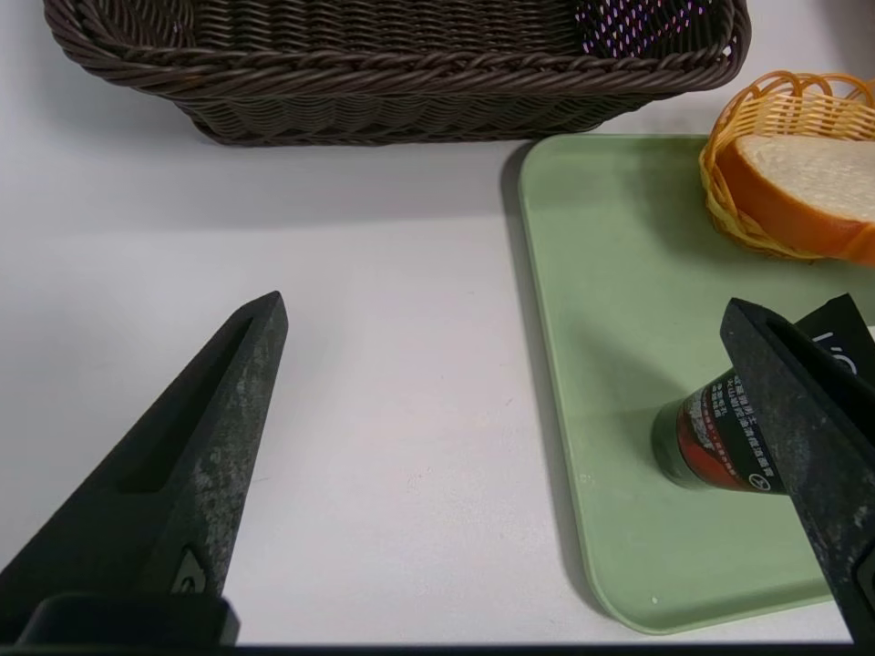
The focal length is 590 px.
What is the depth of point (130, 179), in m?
0.303
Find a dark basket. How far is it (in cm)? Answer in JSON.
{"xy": [285, 71], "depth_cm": 22.3}
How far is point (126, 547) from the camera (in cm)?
6.6
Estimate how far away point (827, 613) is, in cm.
29.9
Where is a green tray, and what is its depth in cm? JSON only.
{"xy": [698, 557], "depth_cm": 29.5}
